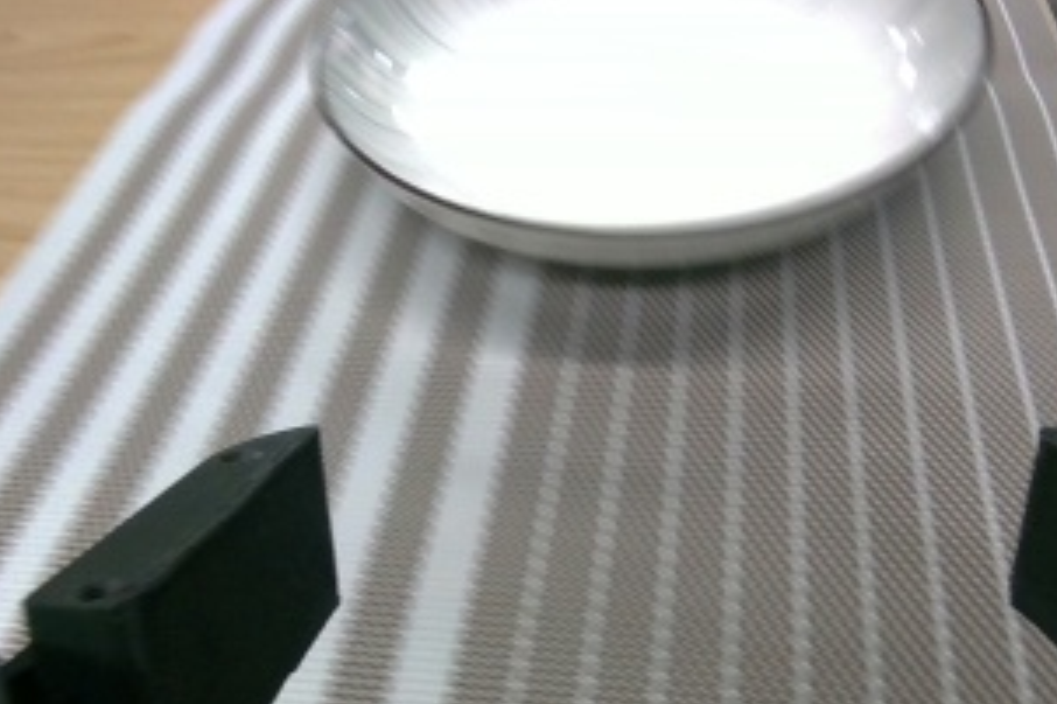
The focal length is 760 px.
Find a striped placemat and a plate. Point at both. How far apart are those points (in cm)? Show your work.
Striped placemat: pixel (680, 471), depth ≈ 16.3 cm
Plate: pixel (610, 127), depth ≈ 22.8 cm
Difference in the image plane ≈ 9.9 cm
Depth difference = 22.8 - 16.3 = 6.5 cm
Straight-line distance = √(difference in the image plane² + depth difference²) = √(9.9² + 6.5²) = 11.8 cm
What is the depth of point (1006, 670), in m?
0.135
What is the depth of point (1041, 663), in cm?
13.5
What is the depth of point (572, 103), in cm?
23.6
